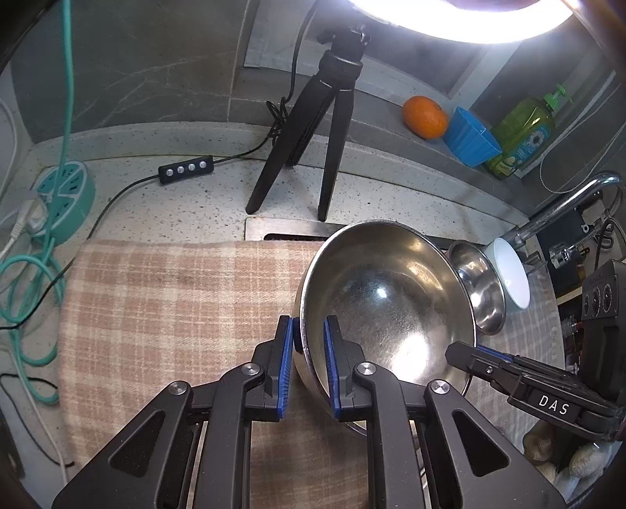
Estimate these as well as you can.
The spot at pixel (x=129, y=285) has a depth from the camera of 15.9 centimeters.
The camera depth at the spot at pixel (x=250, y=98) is 22.8 centimeters.
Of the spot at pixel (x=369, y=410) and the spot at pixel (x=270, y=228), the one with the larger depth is the spot at pixel (x=270, y=228).
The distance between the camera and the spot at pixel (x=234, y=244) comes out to 20.8 centimeters.
